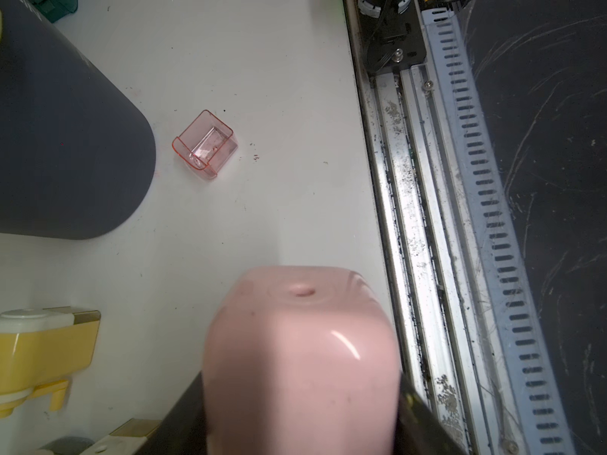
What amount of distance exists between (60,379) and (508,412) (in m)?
0.46

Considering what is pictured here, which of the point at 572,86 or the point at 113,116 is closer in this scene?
the point at 113,116

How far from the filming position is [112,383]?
28.8 centimetres

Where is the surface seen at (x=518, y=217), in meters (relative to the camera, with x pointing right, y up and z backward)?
(0.226, 0.010, -0.269)

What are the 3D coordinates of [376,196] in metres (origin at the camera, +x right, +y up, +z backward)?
(0.085, 0.034, -0.297)

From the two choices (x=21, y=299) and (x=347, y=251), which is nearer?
(x=347, y=251)

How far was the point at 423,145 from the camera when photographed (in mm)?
296

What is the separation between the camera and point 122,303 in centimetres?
30.4

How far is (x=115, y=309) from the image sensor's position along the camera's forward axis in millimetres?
304

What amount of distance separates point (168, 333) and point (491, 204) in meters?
0.38

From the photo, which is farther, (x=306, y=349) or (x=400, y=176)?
(x=400, y=176)

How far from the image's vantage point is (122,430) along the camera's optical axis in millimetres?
252

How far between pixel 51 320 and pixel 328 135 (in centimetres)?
34.7

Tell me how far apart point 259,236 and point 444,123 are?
0.25 m

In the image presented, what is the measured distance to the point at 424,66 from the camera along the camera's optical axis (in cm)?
31.2

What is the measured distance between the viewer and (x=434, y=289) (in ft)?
0.88

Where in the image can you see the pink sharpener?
(300, 363)

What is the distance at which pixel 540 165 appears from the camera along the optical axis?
0.28 m
